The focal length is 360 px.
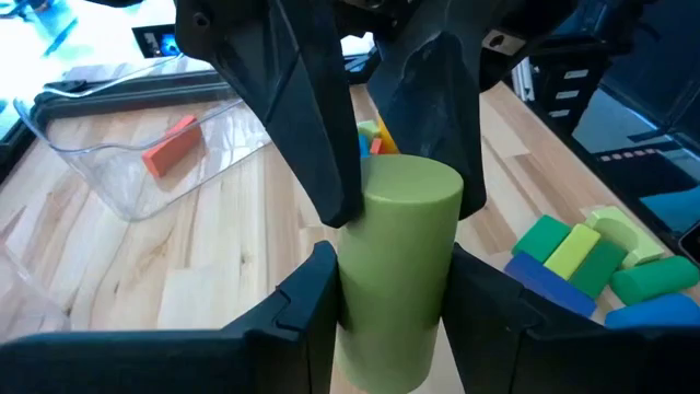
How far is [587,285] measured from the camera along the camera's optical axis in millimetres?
311

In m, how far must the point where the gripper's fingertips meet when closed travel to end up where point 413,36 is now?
0.08

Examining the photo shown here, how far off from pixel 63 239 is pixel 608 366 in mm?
477

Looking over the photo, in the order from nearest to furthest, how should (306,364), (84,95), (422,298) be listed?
(306,364)
(422,298)
(84,95)

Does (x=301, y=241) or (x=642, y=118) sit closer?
(x=301, y=241)

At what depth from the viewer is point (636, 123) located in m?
1.92

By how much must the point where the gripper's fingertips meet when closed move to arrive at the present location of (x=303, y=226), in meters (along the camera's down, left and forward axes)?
(0.008, 0.064, 0.273)

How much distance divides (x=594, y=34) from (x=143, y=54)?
194.4 centimetres

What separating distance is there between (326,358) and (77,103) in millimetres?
646

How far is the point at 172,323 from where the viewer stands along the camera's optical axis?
308 millimetres

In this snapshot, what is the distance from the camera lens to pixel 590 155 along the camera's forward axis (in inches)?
17.94

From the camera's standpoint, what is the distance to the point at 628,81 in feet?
6.75

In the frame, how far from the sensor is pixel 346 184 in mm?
75

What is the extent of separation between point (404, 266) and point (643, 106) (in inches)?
101.21

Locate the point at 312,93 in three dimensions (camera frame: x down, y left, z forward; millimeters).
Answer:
(-23, 9, 77)

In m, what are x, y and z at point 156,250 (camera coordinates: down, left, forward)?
(0.051, 0.203, 0.364)

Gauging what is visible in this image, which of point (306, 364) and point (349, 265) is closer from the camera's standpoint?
point (306, 364)

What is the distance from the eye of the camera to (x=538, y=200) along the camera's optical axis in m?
0.40

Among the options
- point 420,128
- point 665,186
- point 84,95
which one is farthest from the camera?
point 665,186

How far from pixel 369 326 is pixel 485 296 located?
0.102 ft

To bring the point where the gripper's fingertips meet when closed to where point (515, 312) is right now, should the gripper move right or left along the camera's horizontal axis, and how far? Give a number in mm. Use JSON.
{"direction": "right", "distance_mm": 19}

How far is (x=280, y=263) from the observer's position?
0.35 m

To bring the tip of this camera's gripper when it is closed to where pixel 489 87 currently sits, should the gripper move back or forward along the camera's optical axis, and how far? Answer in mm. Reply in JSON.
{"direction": "forward", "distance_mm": 62}

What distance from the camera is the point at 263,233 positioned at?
0.38 metres

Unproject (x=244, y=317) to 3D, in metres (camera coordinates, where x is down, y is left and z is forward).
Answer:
(0.021, 0.020, 0.063)

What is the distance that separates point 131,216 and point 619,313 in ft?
1.59

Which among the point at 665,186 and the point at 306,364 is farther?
the point at 665,186
